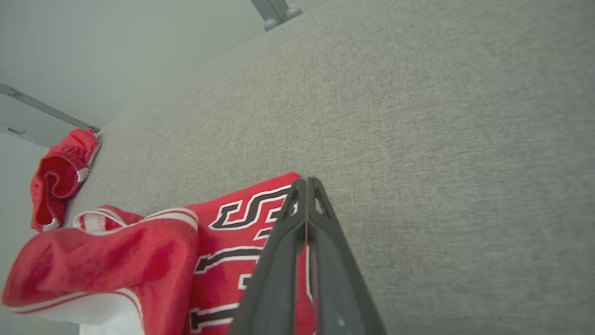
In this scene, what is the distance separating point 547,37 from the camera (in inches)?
5.27

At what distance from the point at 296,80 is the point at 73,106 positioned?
1.161 meters

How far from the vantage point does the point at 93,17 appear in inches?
22.75

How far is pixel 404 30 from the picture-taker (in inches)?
7.43

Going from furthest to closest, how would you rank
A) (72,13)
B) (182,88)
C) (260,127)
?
(72,13) → (182,88) → (260,127)

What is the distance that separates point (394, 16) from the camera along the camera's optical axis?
0.203m

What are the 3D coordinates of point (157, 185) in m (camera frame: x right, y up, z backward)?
(-0.163, -0.023, -0.265)

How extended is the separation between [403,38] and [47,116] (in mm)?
1365

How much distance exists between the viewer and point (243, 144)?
0.725 feet

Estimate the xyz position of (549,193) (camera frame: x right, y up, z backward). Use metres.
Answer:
(0.122, -0.013, -0.106)

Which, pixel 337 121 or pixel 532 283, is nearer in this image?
pixel 532 283

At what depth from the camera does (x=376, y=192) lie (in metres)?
0.144

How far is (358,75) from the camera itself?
0.190 m

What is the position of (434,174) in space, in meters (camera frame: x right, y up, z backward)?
(0.080, -0.005, -0.133)

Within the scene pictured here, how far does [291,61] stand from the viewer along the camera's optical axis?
0.245 m

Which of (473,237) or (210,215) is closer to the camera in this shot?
(473,237)

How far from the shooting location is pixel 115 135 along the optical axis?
41.2 centimetres

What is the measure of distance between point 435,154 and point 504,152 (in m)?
0.033

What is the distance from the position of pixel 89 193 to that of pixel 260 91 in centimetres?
34.7

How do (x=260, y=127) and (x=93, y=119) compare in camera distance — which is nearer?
(x=260, y=127)

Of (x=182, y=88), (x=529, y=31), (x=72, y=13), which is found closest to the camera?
(x=529, y=31)

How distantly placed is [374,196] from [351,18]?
190 mm

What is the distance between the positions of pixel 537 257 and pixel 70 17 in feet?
3.172
